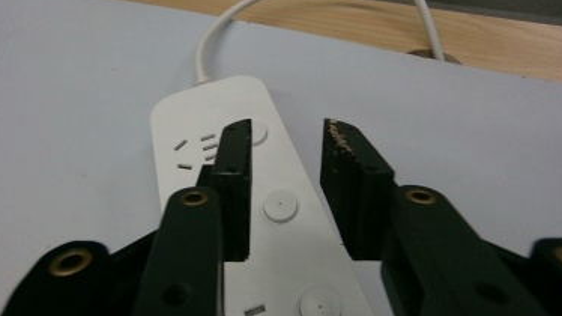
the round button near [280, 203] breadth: 0.5 inches
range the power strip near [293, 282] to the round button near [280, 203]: 1.2 inches
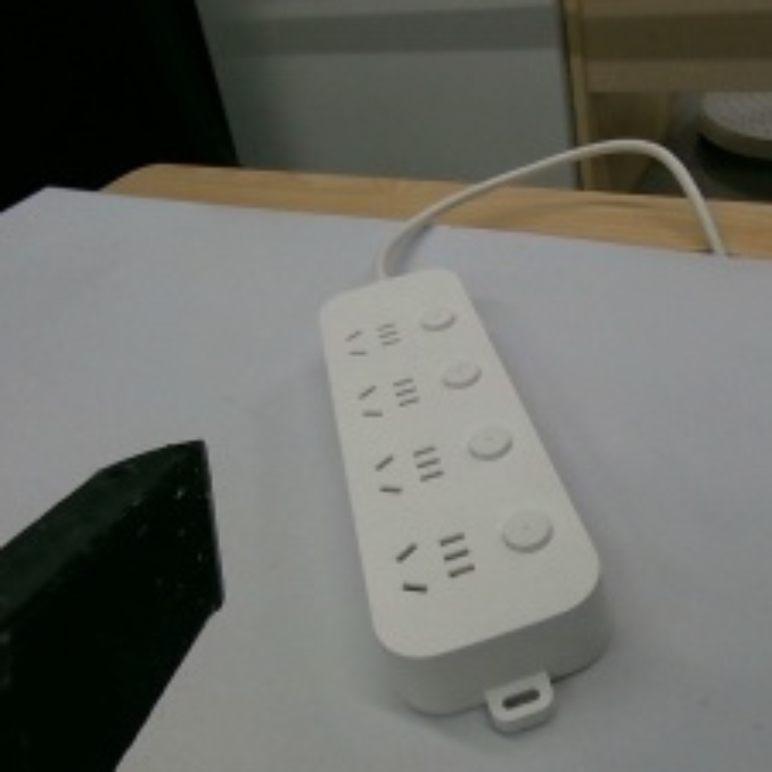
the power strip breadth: 2.6 inches
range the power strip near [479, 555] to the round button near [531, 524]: 0.7 inches
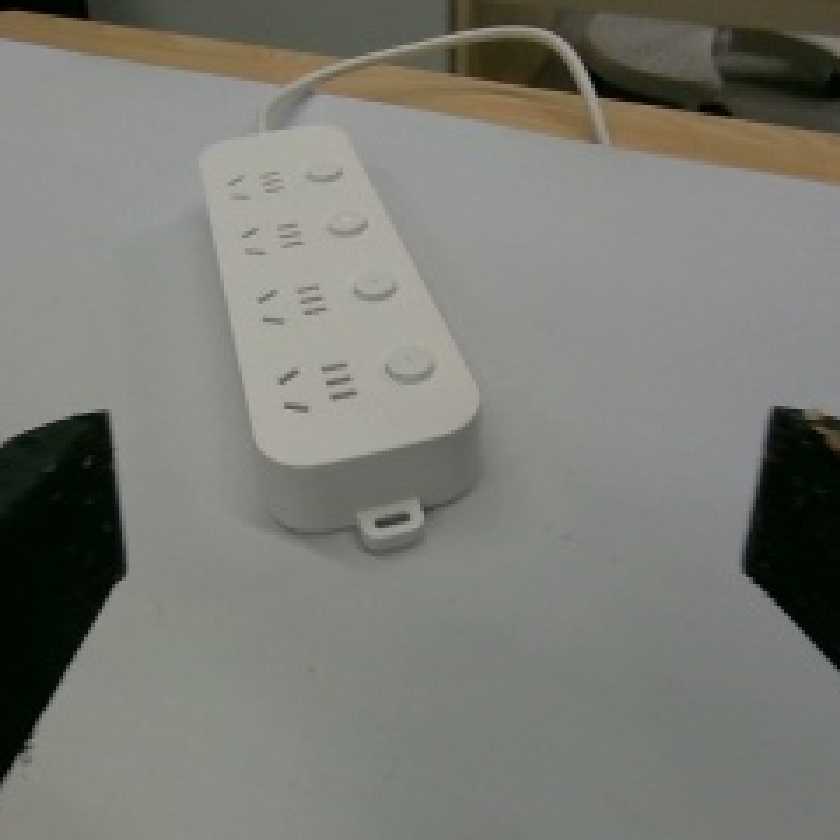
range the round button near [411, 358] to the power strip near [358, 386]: 0.7 inches
